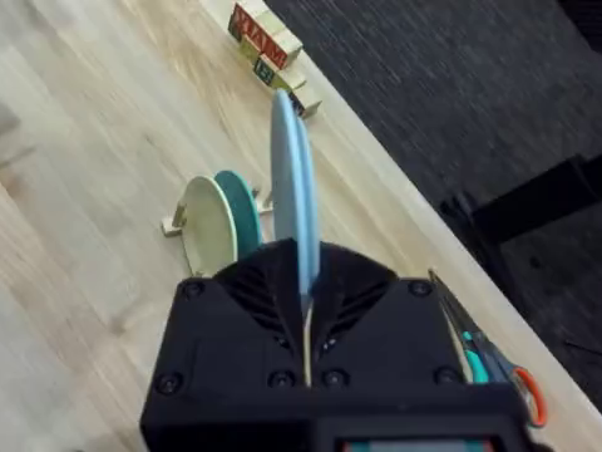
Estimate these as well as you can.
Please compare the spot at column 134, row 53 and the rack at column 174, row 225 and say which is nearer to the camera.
the rack at column 174, row 225
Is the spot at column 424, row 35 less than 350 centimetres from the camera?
yes
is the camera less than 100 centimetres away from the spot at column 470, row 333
yes
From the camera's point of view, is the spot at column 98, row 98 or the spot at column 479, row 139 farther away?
the spot at column 479, row 139
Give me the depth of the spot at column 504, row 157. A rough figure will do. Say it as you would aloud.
two hundred four centimetres
